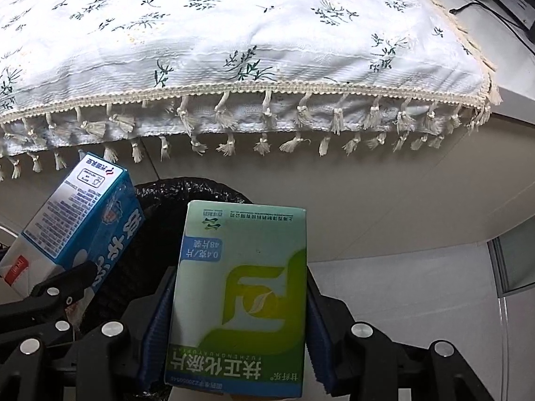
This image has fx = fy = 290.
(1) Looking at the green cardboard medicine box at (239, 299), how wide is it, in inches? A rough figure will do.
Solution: 2 inches
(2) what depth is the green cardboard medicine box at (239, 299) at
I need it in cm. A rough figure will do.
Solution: 10 centimetres
